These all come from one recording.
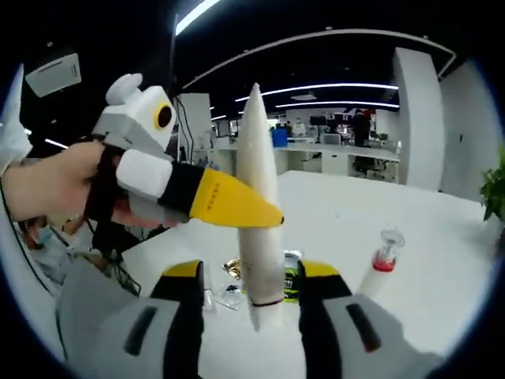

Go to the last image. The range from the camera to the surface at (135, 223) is 11.5cm.
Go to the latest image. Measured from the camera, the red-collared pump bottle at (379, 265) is 16.2cm away.
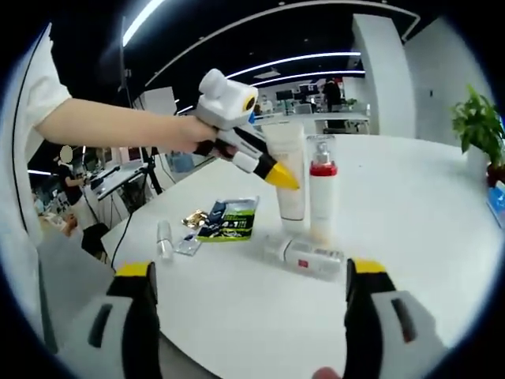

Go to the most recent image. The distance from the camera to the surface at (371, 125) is 215.1cm.
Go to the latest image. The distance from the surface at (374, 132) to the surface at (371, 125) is 17.6cm.
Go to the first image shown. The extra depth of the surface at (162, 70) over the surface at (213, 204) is 28.3cm.
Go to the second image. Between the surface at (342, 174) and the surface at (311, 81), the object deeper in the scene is the surface at (311, 81).
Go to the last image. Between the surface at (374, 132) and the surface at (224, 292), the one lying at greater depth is the surface at (374, 132).
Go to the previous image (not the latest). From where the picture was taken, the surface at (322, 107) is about 497.0cm away.
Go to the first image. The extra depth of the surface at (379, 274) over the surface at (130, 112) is 6.6cm.
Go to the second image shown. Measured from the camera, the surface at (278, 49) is 311.4cm away.
